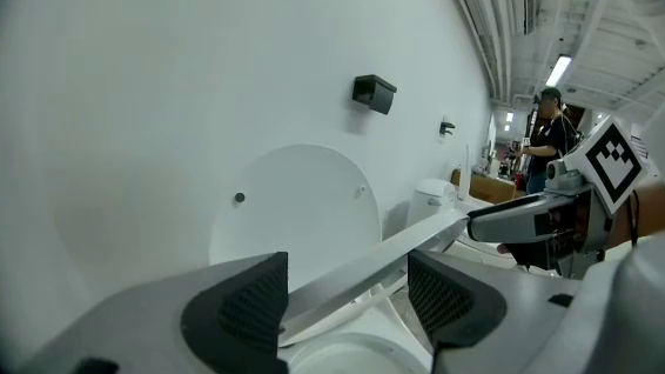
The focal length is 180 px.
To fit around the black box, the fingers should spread 12.6 cm.
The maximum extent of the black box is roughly 18.0 cm.
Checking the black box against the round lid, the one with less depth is the round lid.
